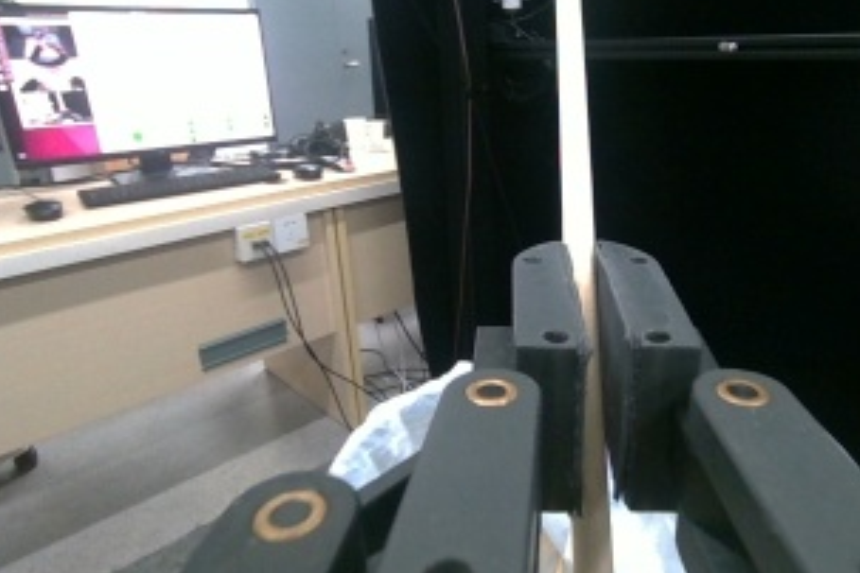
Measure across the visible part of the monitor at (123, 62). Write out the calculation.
True span ~ 35.5 cm
Edge pixels: (121, 156), (125, 9)
Span in pixels = sqrt((125 - 121)**2 + (156 - 9)**2) = 147 px
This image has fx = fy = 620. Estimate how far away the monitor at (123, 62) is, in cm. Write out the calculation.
Depth = focal length * true span / span in pixels = 620 * 35.5 / 147 = 149.7 cm
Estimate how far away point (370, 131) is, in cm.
200.5
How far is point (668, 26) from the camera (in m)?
1.15
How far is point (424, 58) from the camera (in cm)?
132.2
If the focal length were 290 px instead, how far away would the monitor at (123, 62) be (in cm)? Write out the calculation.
Depth = focal length * true span / span in pixels = 290 * 35.5 / 147 = 70.0 cm
